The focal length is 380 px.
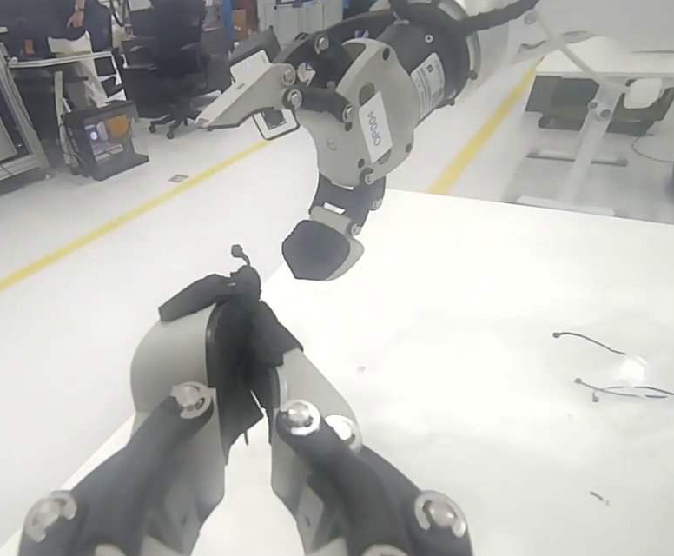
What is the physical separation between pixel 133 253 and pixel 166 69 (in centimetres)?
241.6

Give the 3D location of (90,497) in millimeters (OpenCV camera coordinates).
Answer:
(-48, 43, 63)

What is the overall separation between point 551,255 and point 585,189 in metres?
2.05

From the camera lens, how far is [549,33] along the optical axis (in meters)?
0.28

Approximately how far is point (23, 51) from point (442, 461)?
3402 millimetres

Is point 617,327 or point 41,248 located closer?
point 617,327

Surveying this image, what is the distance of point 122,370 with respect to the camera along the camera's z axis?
119.7cm

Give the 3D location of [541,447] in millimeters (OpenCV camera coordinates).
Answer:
(169, 151, 371)

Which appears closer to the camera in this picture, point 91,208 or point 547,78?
point 91,208

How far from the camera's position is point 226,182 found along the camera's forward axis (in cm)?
258.1

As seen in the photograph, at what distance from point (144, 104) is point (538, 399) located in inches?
152.22

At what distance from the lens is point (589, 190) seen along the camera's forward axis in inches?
95.19

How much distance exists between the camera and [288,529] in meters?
0.28

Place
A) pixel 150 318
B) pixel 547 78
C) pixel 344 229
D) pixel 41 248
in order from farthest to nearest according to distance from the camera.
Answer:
pixel 547 78 → pixel 41 248 → pixel 150 318 → pixel 344 229

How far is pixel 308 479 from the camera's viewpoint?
0.255 feet

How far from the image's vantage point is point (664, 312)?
1.763ft

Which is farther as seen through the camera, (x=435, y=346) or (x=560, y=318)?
(x=560, y=318)

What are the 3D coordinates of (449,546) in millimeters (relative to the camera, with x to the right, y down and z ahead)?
(19, 48, 70)

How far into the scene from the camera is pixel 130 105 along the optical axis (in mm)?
2874

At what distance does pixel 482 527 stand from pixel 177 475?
30.8cm

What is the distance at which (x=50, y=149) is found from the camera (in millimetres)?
2649

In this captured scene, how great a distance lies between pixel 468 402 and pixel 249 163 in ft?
8.99

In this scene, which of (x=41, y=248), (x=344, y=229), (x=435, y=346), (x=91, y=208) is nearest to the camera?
(x=344, y=229)
